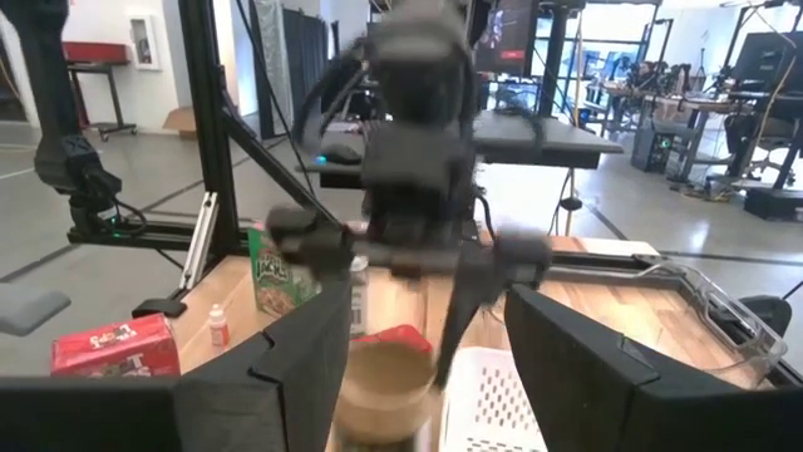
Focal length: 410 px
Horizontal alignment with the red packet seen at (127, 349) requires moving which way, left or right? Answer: left
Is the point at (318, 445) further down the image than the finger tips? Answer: yep
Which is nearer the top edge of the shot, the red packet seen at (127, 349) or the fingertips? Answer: the fingertips
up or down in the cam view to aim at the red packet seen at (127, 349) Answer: down
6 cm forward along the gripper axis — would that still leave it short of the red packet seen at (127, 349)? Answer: yep
